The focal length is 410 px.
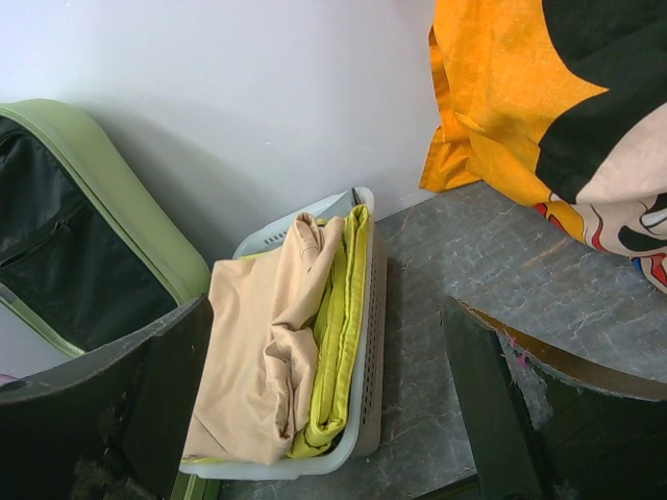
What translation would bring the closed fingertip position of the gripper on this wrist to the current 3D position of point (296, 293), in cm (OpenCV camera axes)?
(-3.7, 2.6, 30.6)

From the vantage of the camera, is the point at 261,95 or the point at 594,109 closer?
the point at 594,109

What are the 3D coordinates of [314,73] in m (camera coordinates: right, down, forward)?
(-0.021, -0.221, 0.504)

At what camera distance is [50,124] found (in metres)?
0.48

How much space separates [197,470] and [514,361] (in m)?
0.43

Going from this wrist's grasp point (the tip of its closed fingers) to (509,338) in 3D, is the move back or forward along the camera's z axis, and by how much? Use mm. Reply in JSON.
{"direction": "back", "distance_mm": 48}

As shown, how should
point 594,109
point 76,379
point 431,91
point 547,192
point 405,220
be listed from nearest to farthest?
point 76,379 < point 594,109 < point 547,192 < point 431,91 < point 405,220

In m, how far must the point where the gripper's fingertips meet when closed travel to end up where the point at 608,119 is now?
0.24

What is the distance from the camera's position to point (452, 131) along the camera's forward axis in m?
0.52

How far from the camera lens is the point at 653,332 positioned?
13.53 inches

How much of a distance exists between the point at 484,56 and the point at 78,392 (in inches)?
15.44

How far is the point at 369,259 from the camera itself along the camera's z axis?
45.4 cm

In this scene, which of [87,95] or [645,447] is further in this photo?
[87,95]

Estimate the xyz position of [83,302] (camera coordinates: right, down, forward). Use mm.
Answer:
(-427, 89, 696)

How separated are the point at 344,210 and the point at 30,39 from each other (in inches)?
17.70

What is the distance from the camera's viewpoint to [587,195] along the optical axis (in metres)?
0.30

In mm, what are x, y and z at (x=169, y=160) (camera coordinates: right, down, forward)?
(-252, -140, 630)

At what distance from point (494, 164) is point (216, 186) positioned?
0.42 metres

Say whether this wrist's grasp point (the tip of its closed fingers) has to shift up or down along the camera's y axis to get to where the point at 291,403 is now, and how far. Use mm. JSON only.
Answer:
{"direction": "down", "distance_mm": 111}

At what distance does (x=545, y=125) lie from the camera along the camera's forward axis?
0.31m

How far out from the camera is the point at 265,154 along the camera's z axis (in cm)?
60.6

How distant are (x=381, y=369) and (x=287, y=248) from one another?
0.18m

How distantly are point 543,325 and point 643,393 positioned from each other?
1.246 ft

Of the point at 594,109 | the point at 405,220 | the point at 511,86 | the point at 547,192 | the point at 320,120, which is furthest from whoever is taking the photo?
the point at 405,220

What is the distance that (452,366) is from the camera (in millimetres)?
138

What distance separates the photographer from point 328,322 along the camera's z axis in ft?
1.34

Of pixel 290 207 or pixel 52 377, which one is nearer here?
pixel 52 377
